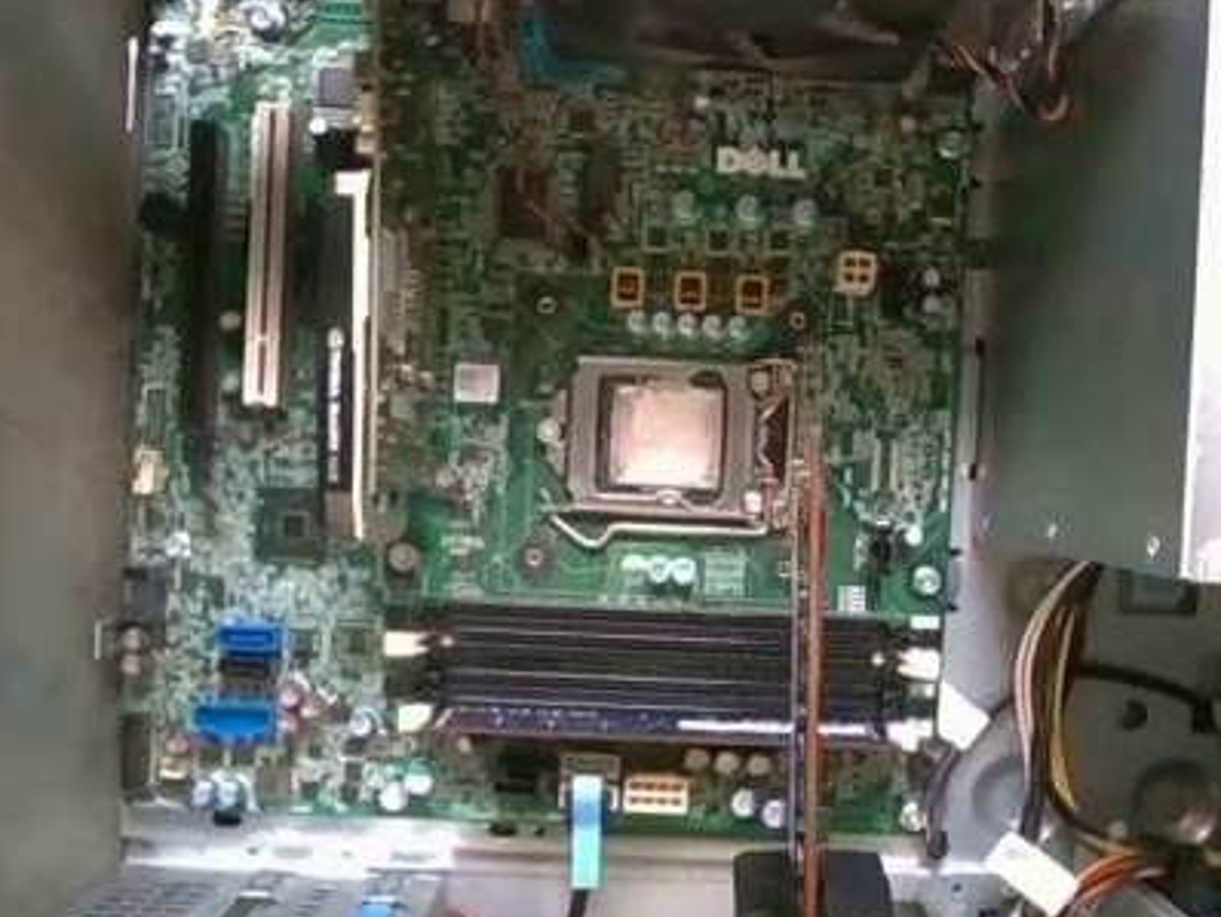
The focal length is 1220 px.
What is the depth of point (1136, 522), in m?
0.25
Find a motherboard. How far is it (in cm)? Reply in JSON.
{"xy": [510, 326], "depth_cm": 36.2}
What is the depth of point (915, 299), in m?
0.36
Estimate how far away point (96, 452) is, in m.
0.34
